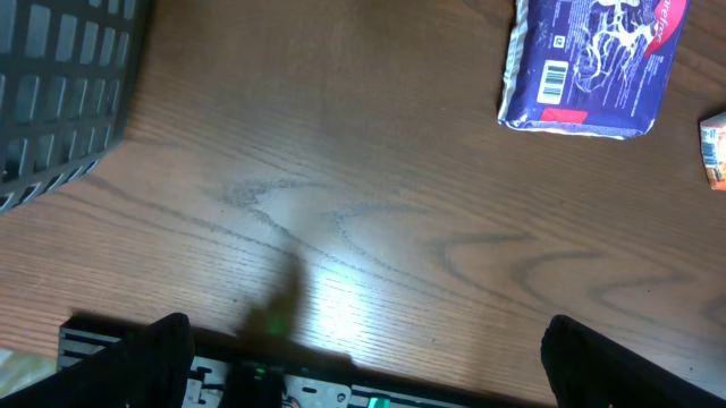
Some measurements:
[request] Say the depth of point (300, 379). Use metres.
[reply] Its depth is about 0.392 m.
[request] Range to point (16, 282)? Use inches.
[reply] Maybe 14.4 in.
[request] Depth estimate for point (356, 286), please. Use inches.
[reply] Roughly 15.4 in.
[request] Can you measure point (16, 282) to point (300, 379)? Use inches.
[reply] About 11.9 in apart.
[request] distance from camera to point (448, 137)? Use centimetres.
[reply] Estimated at 35.7 cm.
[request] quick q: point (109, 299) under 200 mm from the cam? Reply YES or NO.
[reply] NO
